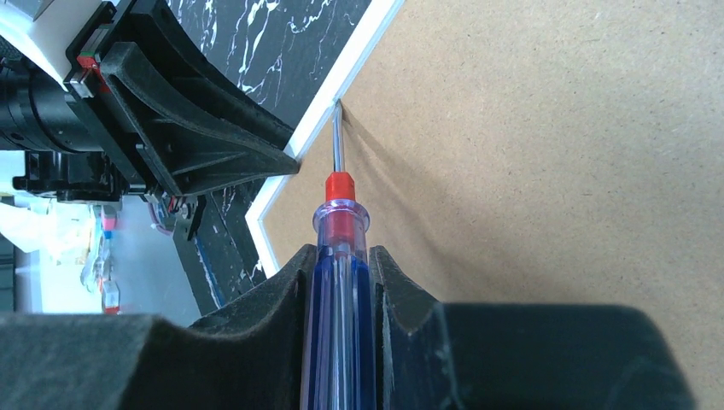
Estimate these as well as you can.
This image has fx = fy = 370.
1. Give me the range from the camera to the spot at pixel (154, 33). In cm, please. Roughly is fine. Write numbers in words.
Twenty centimetres.
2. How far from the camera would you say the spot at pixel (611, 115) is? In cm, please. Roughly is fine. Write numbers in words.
Thirteen centimetres.
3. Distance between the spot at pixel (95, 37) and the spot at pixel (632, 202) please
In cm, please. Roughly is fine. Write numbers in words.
Twenty-four centimetres.
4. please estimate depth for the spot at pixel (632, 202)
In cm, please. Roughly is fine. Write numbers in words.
Twelve centimetres.
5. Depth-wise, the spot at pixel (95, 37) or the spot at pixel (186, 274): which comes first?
The spot at pixel (95, 37).
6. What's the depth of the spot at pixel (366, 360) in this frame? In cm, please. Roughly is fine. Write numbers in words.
Ten centimetres.
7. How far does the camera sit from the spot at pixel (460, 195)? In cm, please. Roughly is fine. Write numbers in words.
Seventeen centimetres.
